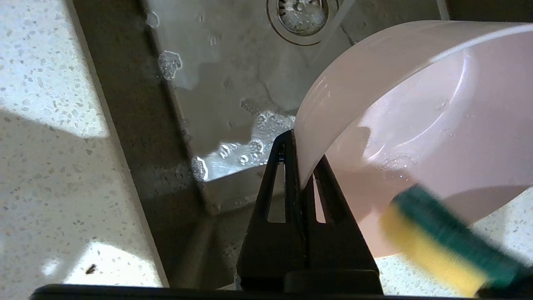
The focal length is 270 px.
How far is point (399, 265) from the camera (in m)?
0.233
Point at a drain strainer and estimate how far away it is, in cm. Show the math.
Location: (299, 16)
Edges: (279, 18), (327, 18)
Apparent size = 327 − 279 = 48 px
Real size ≈ 8.2 cm
Distance from the camera = focal length × real size / apparent size = 270 × 8.2 / 48 = 46.1 cm
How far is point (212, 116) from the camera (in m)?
0.417
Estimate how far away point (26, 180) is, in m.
0.187
